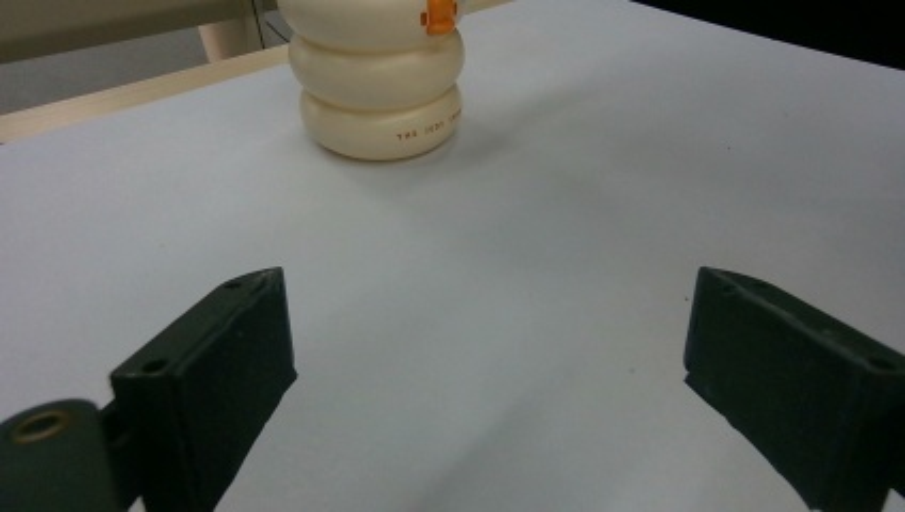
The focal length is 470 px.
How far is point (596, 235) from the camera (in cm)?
24.5
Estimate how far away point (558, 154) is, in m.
0.301
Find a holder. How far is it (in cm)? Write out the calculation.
Position in the image: (380, 101)
Edge pixels: (297, 80), (455, 80)
Span in the image = 455 - 297 = 158 px
Physical span ≈ 8.8 cm
Distance = focal length × physical span / span in the image = 470 × 8.8 / 158 = 26.2 cm
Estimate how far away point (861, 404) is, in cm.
6.1
